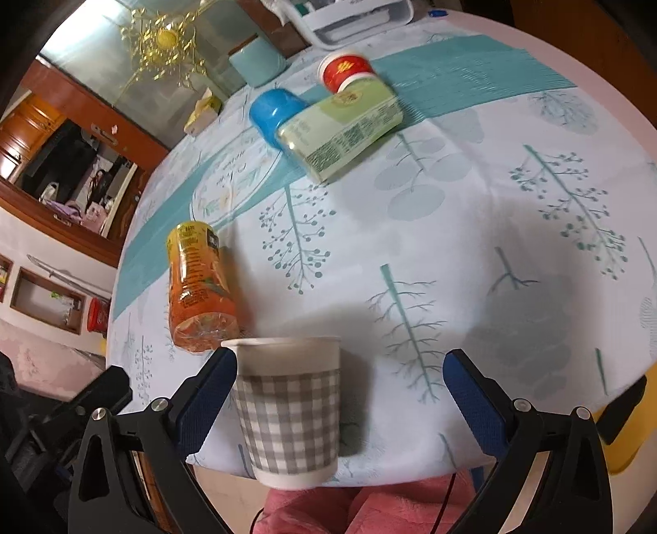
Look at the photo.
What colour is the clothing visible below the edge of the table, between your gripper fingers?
Pinkish red
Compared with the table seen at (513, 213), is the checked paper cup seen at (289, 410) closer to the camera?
yes
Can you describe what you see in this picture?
My two gripper fingers reach towards a checked paper cup on a table with a leafy-patterned cloth, where there are also an orange bottle, a green and white packet and several other cups.
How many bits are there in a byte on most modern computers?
Eight bits
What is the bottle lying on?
It is lying on the table, on top of the patterned tablecloth.
